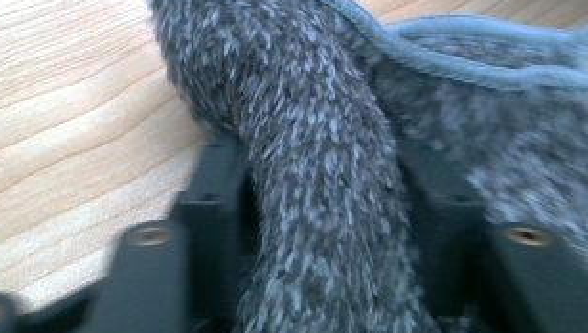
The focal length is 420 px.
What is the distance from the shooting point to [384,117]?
3.80 inches

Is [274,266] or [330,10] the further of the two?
[330,10]

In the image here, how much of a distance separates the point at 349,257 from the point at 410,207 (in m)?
0.018

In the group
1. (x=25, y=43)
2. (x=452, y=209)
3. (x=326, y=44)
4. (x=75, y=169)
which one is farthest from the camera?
(x=25, y=43)

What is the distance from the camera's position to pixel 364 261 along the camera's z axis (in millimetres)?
77

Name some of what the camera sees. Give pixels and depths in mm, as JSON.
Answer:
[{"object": "cloth", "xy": [315, 186], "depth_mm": 82}]

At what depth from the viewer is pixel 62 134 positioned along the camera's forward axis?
4.93 inches

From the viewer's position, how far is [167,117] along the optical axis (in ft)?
0.423

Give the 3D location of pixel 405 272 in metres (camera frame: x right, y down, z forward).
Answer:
(0.021, 0.020, 0.078)

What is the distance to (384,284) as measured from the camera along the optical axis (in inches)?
3.00

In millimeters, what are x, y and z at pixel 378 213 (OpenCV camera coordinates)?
(17, 9, 82)

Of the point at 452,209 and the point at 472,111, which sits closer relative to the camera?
the point at 452,209

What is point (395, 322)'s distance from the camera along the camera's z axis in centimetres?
7.3

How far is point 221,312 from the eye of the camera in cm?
7.5

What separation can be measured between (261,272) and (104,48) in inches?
4.23

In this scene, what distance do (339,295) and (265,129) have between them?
0.039m

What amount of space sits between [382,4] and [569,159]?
0.290 ft

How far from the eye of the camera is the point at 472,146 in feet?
0.341
